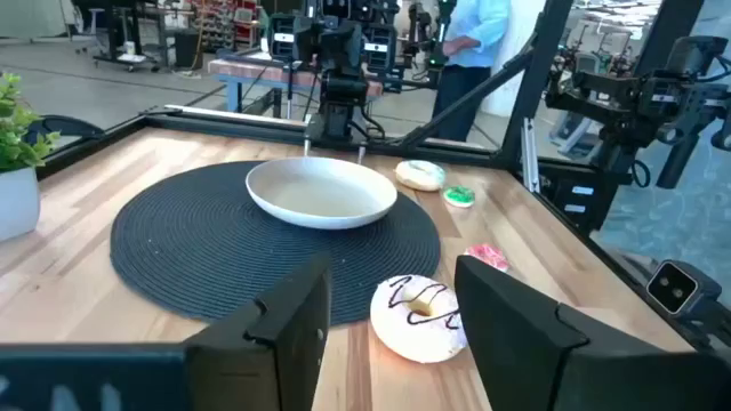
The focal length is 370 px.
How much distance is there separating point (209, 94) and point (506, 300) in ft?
16.159

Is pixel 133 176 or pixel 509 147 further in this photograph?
pixel 509 147

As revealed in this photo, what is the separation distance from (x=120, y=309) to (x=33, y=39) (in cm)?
661.5

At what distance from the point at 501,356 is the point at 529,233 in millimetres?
526

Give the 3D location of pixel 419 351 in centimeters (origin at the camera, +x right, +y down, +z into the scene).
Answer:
(4.2, 11.5, 29.9)

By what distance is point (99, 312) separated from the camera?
0.306m

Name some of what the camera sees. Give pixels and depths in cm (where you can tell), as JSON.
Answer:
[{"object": "person", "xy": [474, 46]}, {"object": "large pink-and-white donut", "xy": [422, 316], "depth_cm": 31.5}]

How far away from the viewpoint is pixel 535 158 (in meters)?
0.788

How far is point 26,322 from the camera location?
0.287 meters

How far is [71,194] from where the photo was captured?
47.5 cm

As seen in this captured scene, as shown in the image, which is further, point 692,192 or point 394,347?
point 692,192

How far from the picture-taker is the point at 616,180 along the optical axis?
0.873m

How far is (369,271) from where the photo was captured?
41.1cm

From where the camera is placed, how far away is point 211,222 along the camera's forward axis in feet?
1.505

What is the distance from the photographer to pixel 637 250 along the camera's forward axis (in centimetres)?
277.7

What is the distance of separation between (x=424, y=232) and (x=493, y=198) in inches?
9.12

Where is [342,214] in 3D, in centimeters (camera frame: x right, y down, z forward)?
(-3.6, 0.7, 51.9)

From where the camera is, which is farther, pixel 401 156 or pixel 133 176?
pixel 401 156
